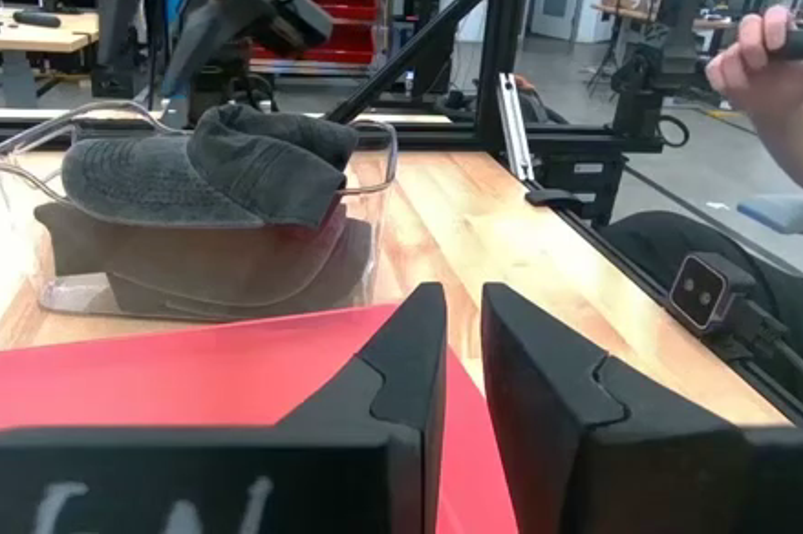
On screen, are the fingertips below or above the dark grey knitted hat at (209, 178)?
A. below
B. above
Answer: A
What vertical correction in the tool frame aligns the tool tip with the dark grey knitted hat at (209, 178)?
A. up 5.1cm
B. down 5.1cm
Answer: B
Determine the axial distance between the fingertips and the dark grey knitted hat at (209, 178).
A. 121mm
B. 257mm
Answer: B
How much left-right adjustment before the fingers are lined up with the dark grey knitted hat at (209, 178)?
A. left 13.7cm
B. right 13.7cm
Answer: A
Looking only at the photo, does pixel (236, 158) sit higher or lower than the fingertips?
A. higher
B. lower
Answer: A
